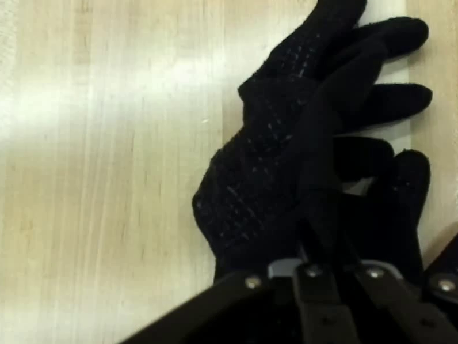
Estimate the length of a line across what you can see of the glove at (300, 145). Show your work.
True size ≈ 16.4 cm
Edge pixels: (215, 273), (383, 21)
Apparent size = √((383 - 215)² + (273 - 21)²) = 303 px
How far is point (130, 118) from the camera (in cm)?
25.2
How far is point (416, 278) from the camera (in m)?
0.21
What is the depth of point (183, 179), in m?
0.25
